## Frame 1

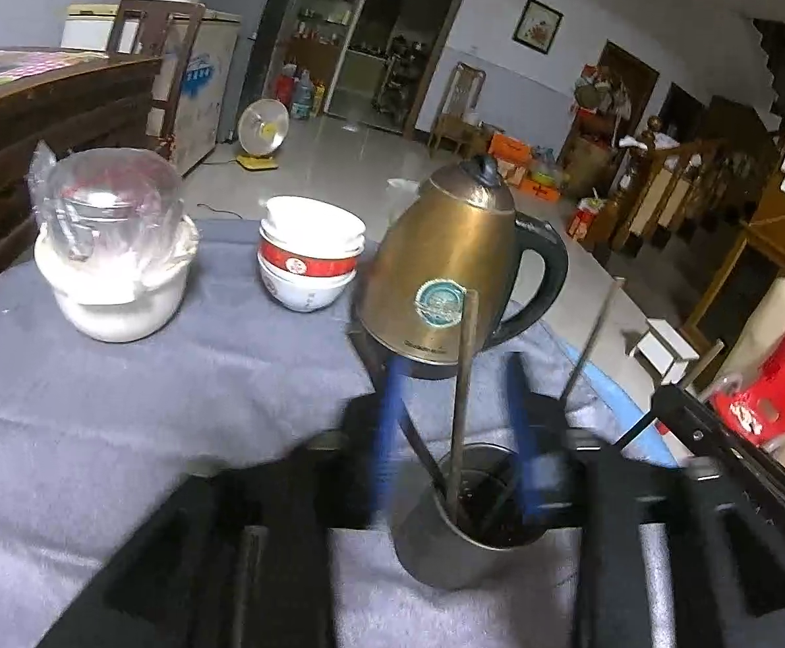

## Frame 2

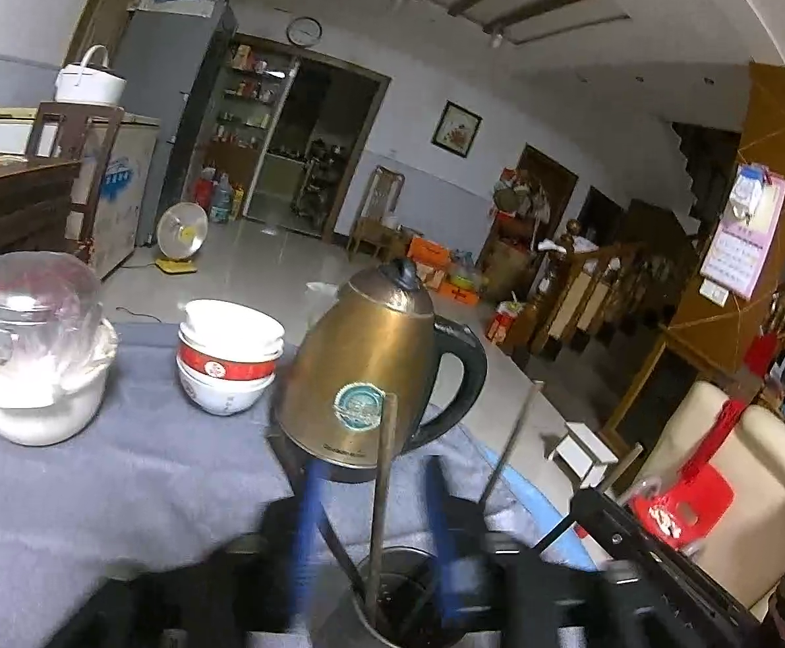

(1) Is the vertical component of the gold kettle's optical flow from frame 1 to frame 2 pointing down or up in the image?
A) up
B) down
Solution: B) down
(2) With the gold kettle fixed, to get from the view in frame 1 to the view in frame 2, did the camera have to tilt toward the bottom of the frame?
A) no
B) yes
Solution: A) no
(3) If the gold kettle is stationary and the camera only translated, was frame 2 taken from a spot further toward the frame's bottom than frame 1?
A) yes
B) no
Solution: B) no
